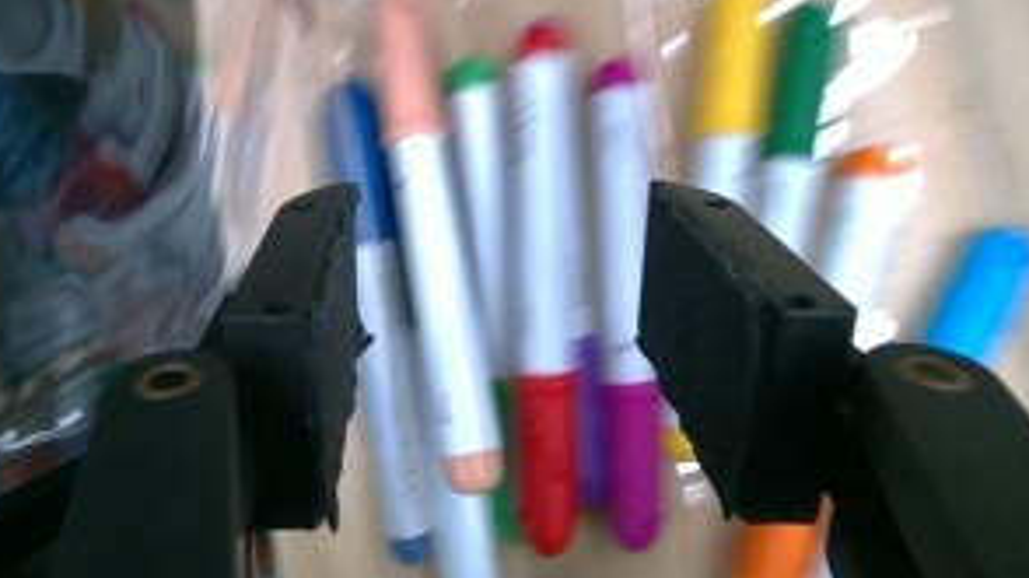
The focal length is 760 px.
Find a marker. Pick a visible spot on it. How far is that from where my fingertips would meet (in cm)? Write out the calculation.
Where the fingertips would meet: pixel (496, 233), depth ≈ 11.2 cm
Marker: pixel (390, 404), depth ≈ 20.9 cm
Forward = object depth − fingertip depth = 20.9 − 11.2 = 9.7 cm
Right of the fingertips ≈ -2.1 cm
Down from the fingertips ≈ 5.3 cm
Straight-line distance = √(forward² + right² + down²) = √(9.7² + (-2.1)² + 5.3²) = 11.3 cm
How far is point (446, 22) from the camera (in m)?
0.227
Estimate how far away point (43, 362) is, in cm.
25.2
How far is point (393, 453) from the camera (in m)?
0.209
